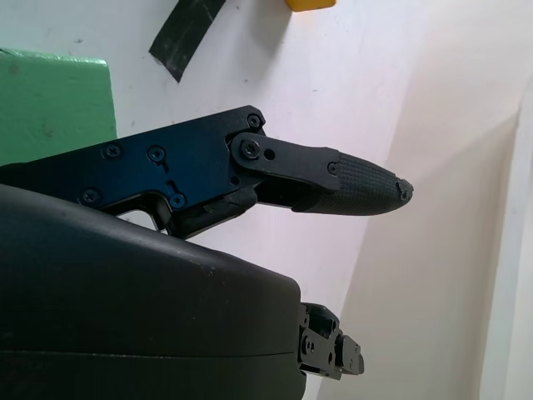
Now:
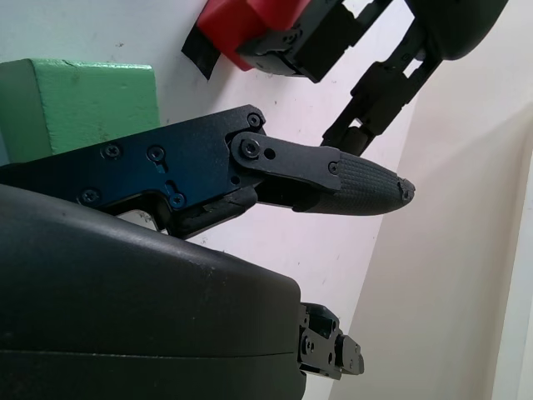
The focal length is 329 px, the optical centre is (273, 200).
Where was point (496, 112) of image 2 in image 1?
[478, 122]
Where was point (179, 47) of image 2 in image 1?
[146, 48]
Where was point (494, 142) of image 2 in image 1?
[476, 152]
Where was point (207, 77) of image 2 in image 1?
[177, 79]
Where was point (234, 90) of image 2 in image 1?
[206, 93]
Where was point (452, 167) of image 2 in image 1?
[436, 175]
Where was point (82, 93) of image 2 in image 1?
[21, 85]
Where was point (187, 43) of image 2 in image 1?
[156, 44]
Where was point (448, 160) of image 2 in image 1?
[432, 169]
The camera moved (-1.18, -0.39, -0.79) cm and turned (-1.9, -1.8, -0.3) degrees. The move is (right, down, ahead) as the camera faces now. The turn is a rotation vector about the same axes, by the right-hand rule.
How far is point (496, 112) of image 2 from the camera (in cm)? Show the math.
Match in image 1: (478, 122)
Lens distortion: small
Corrected for the turn = (478, 122) rotated by (1.9, 1.8, 0.3) degrees = (495, 110)
Shift in y = 110 − 112 = -2 px, too small to triangulate
Depth ≈ 88.9 cm
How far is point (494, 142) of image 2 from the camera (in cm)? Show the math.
Match in image 1: (476, 152)
Lens distortion: small
Corrected for the turn = (476, 152) rotated by (1.9, 1.8, 0.3) degrees = (492, 141)
Shift in x = 492 − 494 = -2 px, too small to triangulate
Depth ≈ 87.6 cm
